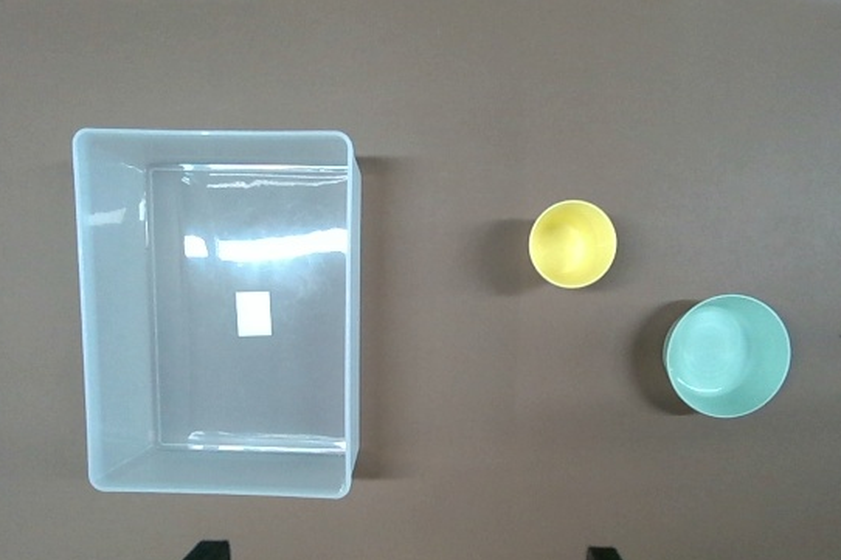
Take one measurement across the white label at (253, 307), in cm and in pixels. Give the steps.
Physical size ~ 4.5 cm
Opposite edges: (253, 292), (253, 335)
Size in the image = 335 - 292 = 43 px
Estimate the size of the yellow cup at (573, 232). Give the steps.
Physical size ~ 8.6 cm
Opposite edges: (573, 200), (573, 287)
Size in the image = 287 - 200 = 87 px
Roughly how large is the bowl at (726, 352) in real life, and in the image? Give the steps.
Physical size ~ 11.8 cm
Opposite edges: (672, 384), (785, 327)
Size in the image = sqrt((785 - 672)**2 + (384 - 327)**2) = 127 px
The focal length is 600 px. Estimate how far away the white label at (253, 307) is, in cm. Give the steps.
Distance from the camera = focal length * physical size / size in the image = 600 * 4.5 / 43 = 62.8 cm
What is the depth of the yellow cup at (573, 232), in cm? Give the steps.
Distance from the camera = focal length * physical size / size in the image = 600 * 8.6 / 87 = 59.3 cm
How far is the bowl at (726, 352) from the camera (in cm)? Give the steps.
Distance from the camera = focal length * physical size / size in the image = 600 * 11.8 / 127 = 55.7 cm
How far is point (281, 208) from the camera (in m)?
0.611
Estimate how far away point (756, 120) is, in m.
0.596
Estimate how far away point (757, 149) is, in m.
0.599
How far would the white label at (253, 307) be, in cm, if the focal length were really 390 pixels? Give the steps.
Distance from the camera = focal length * physical size / size in the image = 390 * 4.5 / 43 = 40.8 cm
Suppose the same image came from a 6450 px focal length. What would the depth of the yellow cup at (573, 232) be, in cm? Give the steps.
Distance from the camera = focal length * physical size / size in the image = 6450 * 8.6 / 87 = 637.6 cm
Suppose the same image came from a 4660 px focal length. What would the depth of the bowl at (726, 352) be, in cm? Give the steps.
Distance from the camera = focal length * physical size / size in the image = 4660 * 11.8 / 127 = 433.0 cm
